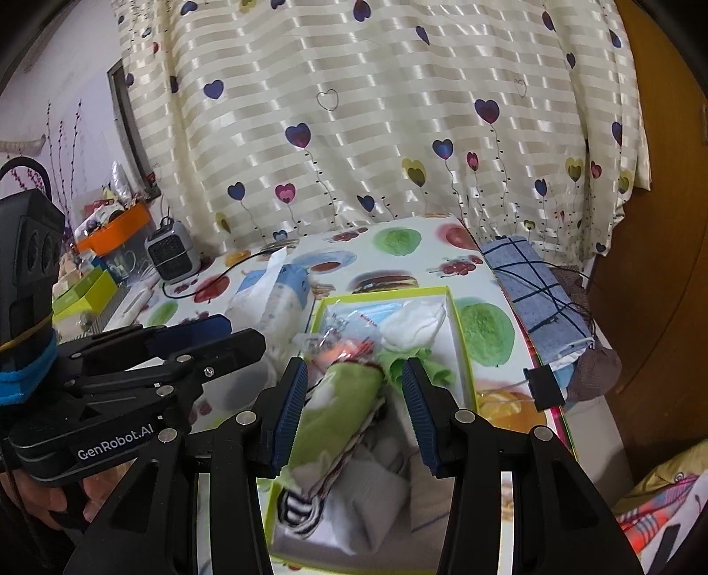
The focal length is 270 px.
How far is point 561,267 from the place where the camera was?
59.2cm

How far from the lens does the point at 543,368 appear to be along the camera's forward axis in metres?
0.218

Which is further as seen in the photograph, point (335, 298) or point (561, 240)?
point (561, 240)

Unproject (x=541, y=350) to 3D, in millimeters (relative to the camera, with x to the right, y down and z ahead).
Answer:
(366, 103, 428)

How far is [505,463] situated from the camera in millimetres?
63

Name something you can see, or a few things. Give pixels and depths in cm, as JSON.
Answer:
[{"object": "small grey heater", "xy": [174, 249], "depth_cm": 50.6}]

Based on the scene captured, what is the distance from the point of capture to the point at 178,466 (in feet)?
0.169

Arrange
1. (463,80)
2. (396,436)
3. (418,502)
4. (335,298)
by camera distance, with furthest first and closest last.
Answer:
(463,80)
(335,298)
(396,436)
(418,502)

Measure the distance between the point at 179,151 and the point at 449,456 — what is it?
0.745 meters

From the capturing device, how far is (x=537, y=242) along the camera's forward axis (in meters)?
0.645

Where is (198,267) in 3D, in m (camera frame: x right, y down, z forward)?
(-0.357, -0.068, 0.562)

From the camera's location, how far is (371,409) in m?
0.182

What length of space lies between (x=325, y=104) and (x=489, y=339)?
1.771 feet

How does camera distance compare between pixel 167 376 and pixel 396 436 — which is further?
pixel 396 436

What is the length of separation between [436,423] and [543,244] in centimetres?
80.0

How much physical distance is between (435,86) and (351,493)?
0.652 meters

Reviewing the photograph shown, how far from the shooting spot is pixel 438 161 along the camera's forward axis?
0.534 metres

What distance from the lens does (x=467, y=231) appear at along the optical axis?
0.454 metres
